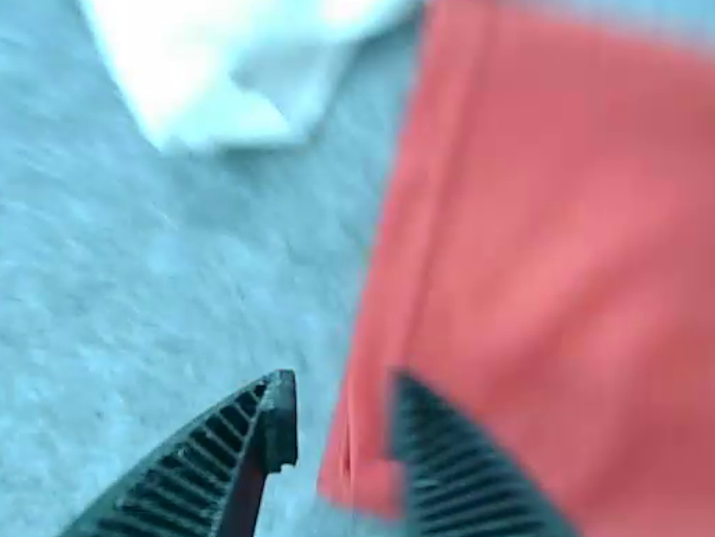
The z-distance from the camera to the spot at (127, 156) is 0.20m.
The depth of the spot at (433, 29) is 0.20m.
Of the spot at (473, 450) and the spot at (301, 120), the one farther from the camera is the spot at (301, 120).
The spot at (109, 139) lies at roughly 0.20m from the camera.
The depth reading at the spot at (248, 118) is 0.18m.
